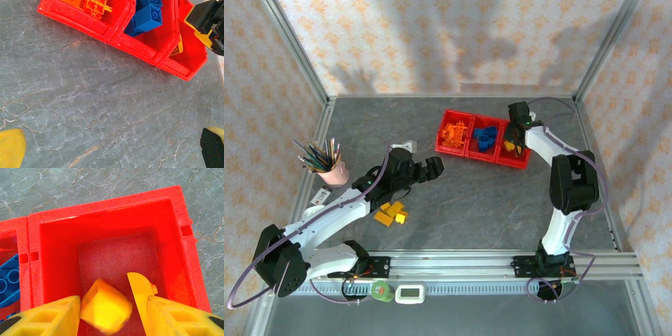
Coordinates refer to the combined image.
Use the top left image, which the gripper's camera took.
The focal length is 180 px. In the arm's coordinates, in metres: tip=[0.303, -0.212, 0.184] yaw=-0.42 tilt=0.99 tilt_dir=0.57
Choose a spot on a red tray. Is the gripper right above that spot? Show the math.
Red tray: pixel (80, 20)
Spot straight below the gripper: (25, 134)
Gap right in the picture ≈ 0.046 m
Gap up in the picture ≈ 0.161 m
Picture right, in the arm's axes = (cos(yaw), sin(yaw)) = (cos(-0.42), sin(-0.42)) = (0.913, -0.408)
Picture up, in the arm's axes = (-sin(yaw), cos(yaw)) = (0.408, 0.913)
Move = gap right × picture right + gap up × picture up = 0.046 × (0.913, -0.408) + 0.161 × (0.408, 0.913) = (0.108, 0.128) m
Goal = tip + move = (0.303, -0.212) + (0.108, 0.128) = (0.411, -0.084) m
Distance to move = √(0.108² + 0.128²) = 0.167 m
Lined up (within 0.02 m)? 0.167 ≥ 0.02, so no
